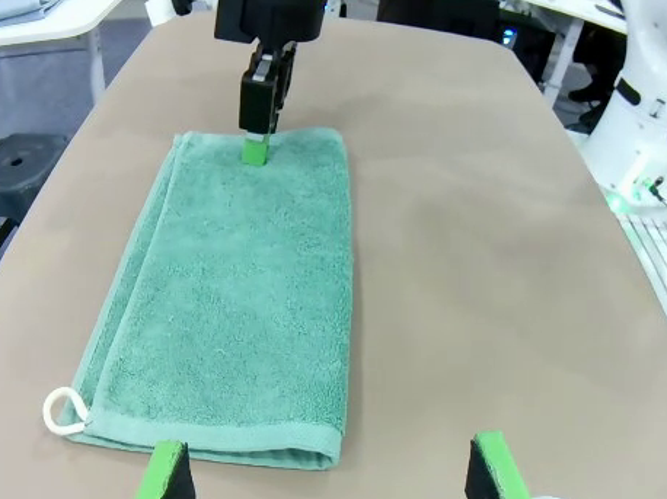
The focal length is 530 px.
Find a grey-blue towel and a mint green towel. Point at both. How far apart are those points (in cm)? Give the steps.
Grey-blue towel: at (18, 6), depth: about 74.3 cm
Mint green towel: at (236, 301), depth: about 38.7 cm
Difference in the image plane: about 75.1 cm
Depth difference = 74.3 - 38.7 = 35.6 cm
Total distance = sqrt(difference in the image plane^2 + depth difference^2) = sqrt(75.1^2 + 35.6^2) = 83.1 cm
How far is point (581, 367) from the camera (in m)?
0.38
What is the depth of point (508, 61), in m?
0.77
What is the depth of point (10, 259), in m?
0.39
